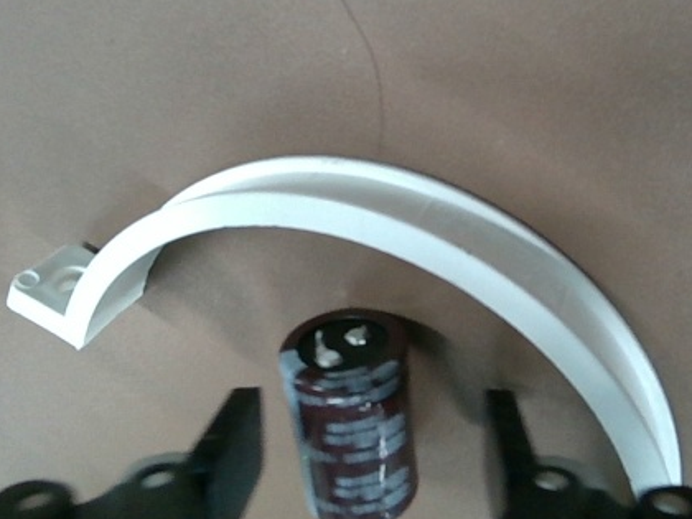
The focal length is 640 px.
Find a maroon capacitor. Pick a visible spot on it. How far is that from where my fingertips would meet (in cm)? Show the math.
Where the fingertips would meet: at (370, 443), depth ≈ 16.4 cm
Maroon capacitor: at (356, 434), depth ≈ 14.4 cm
Ahead = object depth − fingertip depth = 14.4 − 16.4 = -2.0 cm
Right of the fingertips ≈ -0.2 cm
Down from the fingertips ≈ -1.0 cm
Straight-line distance = √(ahead² + right² + down²) = √((-2.0)² + (-0.2)² + (-1.0)²) = 2.2 cm
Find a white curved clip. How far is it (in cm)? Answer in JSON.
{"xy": [422, 226], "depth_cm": 11.8}
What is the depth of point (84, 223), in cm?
18.0
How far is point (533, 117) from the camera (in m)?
0.125
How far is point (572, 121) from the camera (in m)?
0.123
